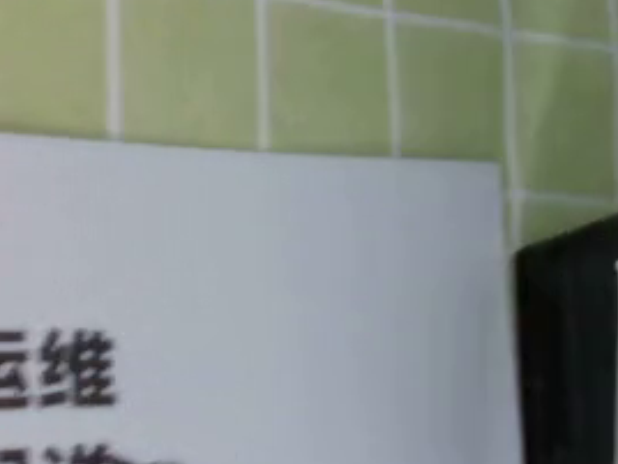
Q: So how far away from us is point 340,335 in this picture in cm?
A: 38.6
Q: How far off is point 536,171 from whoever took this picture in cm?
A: 40.8
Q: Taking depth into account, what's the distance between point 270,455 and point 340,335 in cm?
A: 4.0
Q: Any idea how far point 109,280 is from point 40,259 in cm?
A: 1.8
